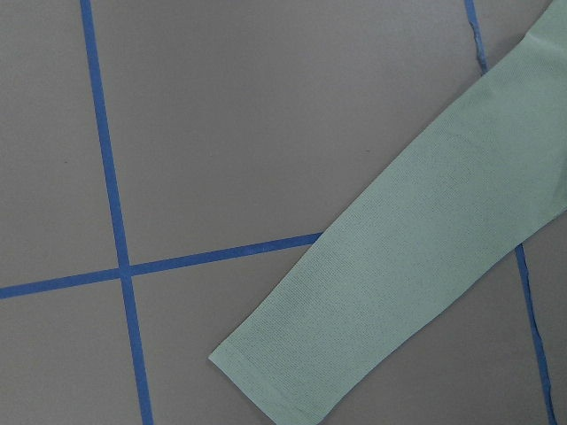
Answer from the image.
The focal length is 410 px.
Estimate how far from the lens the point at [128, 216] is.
~39.8 cm
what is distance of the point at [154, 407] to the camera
~39.0 cm
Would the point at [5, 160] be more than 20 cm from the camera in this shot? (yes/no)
yes
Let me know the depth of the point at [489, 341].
~42.6 cm
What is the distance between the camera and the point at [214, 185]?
~40.8 cm
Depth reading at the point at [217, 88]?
~41.5 cm
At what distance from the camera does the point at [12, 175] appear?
~39.0 cm
